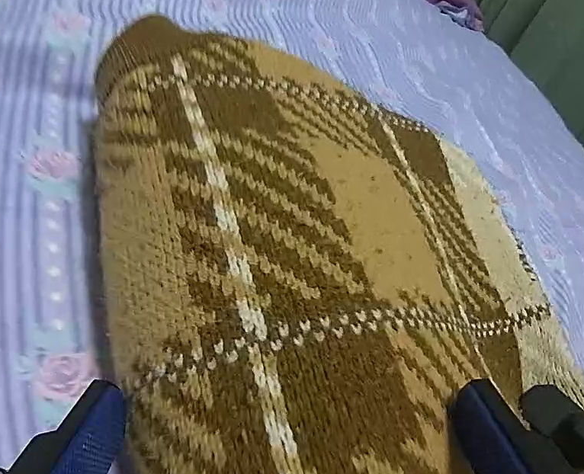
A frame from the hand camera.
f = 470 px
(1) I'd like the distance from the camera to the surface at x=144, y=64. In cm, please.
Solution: 15.4 centimeters
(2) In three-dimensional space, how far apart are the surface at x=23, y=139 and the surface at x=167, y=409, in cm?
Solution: 12.1 centimeters
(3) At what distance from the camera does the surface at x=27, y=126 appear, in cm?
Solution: 15.9 centimeters
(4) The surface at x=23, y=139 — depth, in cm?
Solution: 15.4 centimeters
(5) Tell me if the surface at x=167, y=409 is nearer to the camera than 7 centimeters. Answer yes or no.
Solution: no
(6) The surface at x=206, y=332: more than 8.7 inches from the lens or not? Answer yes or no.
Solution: no
